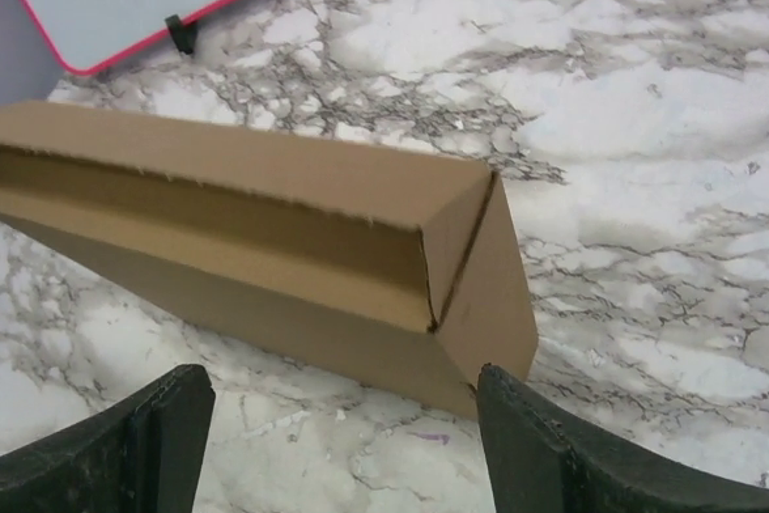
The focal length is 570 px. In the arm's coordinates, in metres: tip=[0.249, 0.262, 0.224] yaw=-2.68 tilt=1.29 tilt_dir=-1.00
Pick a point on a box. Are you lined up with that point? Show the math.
Box: at (322, 246)
Where the gripper would land, going straight down: (483, 467)
Offset right in the image ~ -0.019 m
Offset up in the image ~ 0.055 m
Image right, in the arm's axes = (cos(yaw), sin(yaw)) = (cos(-2.68), sin(-2.68)) = (-0.895, -0.445)
Image up, in the arm's axes = (-sin(yaw), cos(yaw)) = (0.445, -0.895)
Move = offset right * image right + offset up * image up = -0.019 * (-0.895, -0.445) + 0.055 * (0.445, -0.895) = (0.041, -0.041) m
Goal = tip + move = (0.249, 0.262) + (0.041, -0.041) = (0.290, 0.221) m
Distance to move = sqrt(0.041**2 + (-0.041)**2) = 0.058 m
Lined up (within 0.02 m)? 0.058 >= 0.02, so no
